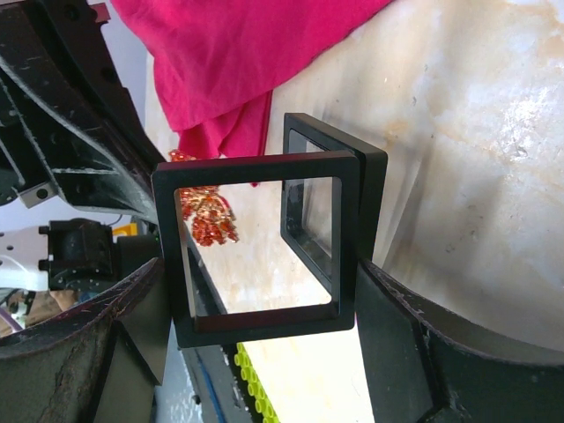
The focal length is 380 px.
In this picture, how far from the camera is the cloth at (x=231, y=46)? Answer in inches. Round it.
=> 10 inches
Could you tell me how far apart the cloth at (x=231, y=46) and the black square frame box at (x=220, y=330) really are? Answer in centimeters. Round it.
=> 20 centimeters
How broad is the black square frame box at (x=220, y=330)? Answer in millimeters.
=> 68 millimeters
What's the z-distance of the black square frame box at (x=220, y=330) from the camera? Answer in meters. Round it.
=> 0.14 meters
